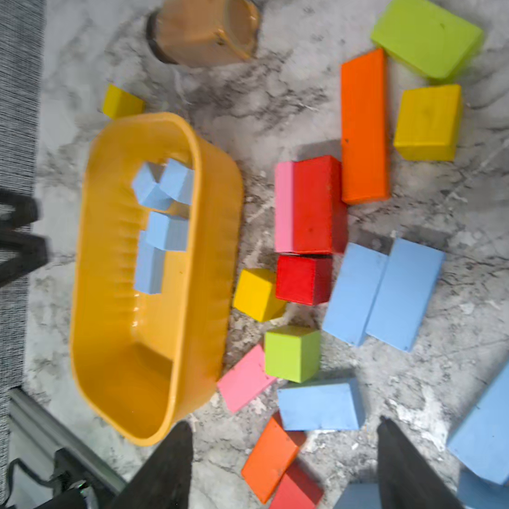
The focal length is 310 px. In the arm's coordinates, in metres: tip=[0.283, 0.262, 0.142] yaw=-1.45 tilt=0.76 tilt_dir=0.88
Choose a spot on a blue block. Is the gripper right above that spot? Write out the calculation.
Blue block: pixel (414, 262)
Spot straight below the gripper: (395, 357)
Gap right in the picture: about 0.017 m
Gap up in the picture: about 0.058 m
Picture right, in the arm's axes = (cos(yaw), sin(yaw)) = (cos(-1.45), sin(-1.45)) = (0.121, -0.993)
Picture up, in the arm's axes = (-sin(yaw), cos(yaw)) = (0.993, 0.121)
Move = gap right * picture right + gap up * picture up = 0.017 * (0.121, -0.993) + 0.058 * (0.993, 0.121) = (0.060, -0.010) m
Goal = tip + move = (0.283, 0.262) + (0.060, -0.010) = (0.343, 0.252) m
Distance to move = sqrt(0.060^2 + (-0.010)^2) = 0.061 m
Lined up (within 0.02 m)? 0.061 >= 0.02, so no
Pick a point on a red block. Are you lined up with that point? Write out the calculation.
Red block: pixel (297, 497)
Spot straight below the gripper: (395, 357)
Gap right in the picture: about -0.067 m
Gap up in the picture: about -0.100 m
Picture right, in the arm's axes = (cos(yaw), sin(yaw)) = (cos(-1.45), sin(-1.45)) = (0.121, -0.993)
Picture up, in the arm's axes = (-sin(yaw), cos(yaw)) = (0.993, 0.121)
Move = gap right * picture right + gap up * picture up = -0.067 * (0.121, -0.993) + (-0.100) * (0.993, 0.121) = (-0.107, 0.054) m
Goal = tip + move = (0.283, 0.262) + (-0.107, 0.054) = (0.176, 0.316) m
Distance to move = sqrt((-0.107)^2 + 0.054^2) = 0.120 m
Lined up (within 0.02 m)? 0.120 >= 0.02, so no
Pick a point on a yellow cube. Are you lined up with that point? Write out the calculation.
Yellow cube: pixel (430, 113)
Spot straight below the gripper: (395, 357)
Gap right in the picture: about 0.029 m
Gap up in the picture: about 0.132 m
Picture right, in the arm's axes = (cos(yaw), sin(yaw)) = (cos(-1.45), sin(-1.45)) = (0.121, -0.993)
Picture up, in the arm's axes = (-sin(yaw), cos(yaw)) = (0.993, 0.121)
Move = gap right * picture right + gap up * picture up = 0.029 * (0.121, -0.993) + 0.132 * (0.993, 0.121) = (0.135, -0.013) m
Goal = tip + move = (0.283, 0.262) + (0.135, -0.013) = (0.418, 0.249) m
Distance to move = sqrt(0.135^2 + (-0.013)^2) = 0.136 m
Lined up (within 0.02 m)? 0.136 >= 0.02, so no
